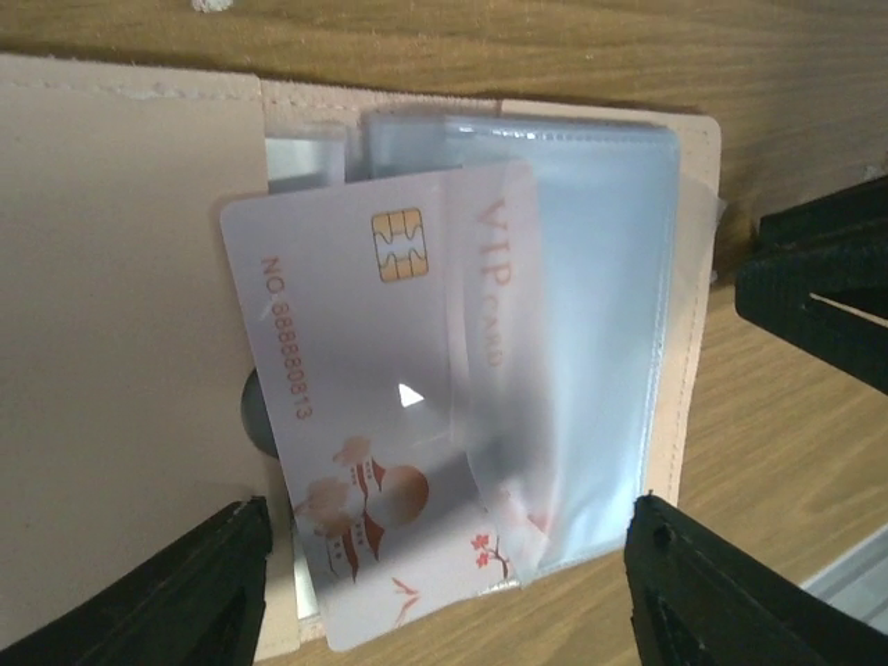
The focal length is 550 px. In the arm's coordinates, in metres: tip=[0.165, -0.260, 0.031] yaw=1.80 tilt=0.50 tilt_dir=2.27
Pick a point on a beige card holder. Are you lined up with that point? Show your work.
Beige card holder: pixel (125, 366)
Going straight down, the gripper lands at: (418, 501)
Offset right in the image: about -0.046 m
Offset up in the image: about 0.031 m
Image right, in the arm's axes = (cos(yaw), sin(yaw)) = (cos(1.80), sin(1.80)) = (-0.227, 0.974)
Image up, in the arm's axes = (-sin(yaw), cos(yaw)) = (-0.974, -0.227)
Move = offset right * image right + offset up * image up = -0.046 * (-0.227, 0.974) + 0.031 * (-0.974, -0.227) = (-0.020, -0.052) m
Target = tip + move = (0.165, -0.260) + (-0.020, -0.052) = (0.145, -0.312) m
Length of the move = sqrt((-0.020)^2 + (-0.052)^2) = 0.056 m
Lined up (within 0.02 m)? 0.056 >= 0.02, so no
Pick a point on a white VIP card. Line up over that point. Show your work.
White VIP card: pixel (343, 269)
Going straight down, the gripper lands at: (418, 501)
Offset right in the image: about -0.011 m
Offset up in the image: about 0.045 m
Image right, in the arm's axes = (cos(yaw), sin(yaw)) = (cos(1.80), sin(1.80)) = (-0.227, 0.974)
Image up, in the arm's axes = (-sin(yaw), cos(yaw)) = (-0.974, -0.227)
Move = offset right * image right + offset up * image up = -0.011 * (-0.227, 0.974) + 0.045 * (-0.974, -0.227) = (-0.041, -0.021) m
Target = tip + move = (0.165, -0.260) + (-0.041, -0.021) = (0.124, -0.281) m
Length of the move = sqrt((-0.041)^2 + (-0.021)^2) = 0.046 m
Lined up to begin with (within 0.02 m)? 0.046 >= 0.02, so no
